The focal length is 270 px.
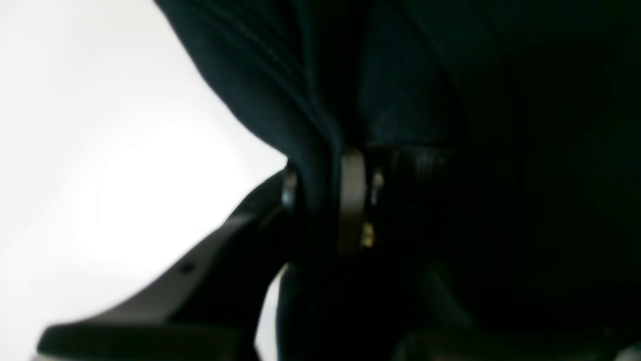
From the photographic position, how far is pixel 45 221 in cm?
10.0

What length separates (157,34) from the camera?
0.095 m

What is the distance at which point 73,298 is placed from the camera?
0.346ft

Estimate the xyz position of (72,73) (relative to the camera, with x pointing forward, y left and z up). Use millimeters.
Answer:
(94, 89, 39)

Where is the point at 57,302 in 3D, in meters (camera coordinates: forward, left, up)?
(0.105, 0.106, -0.047)

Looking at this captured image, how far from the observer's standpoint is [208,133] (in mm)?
101

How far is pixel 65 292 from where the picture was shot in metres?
0.105

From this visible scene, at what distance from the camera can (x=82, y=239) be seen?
0.335ft

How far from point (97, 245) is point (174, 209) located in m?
0.032

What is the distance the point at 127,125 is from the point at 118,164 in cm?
1.5

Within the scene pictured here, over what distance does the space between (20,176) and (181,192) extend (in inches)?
2.26

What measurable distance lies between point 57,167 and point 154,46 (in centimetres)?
5.7

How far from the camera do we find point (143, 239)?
10.5 centimetres

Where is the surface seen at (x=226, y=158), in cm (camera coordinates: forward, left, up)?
(10.4, 3.8, 0.9)

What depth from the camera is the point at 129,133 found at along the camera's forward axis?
0.323 ft

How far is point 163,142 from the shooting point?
100 mm

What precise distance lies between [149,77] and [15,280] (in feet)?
0.311
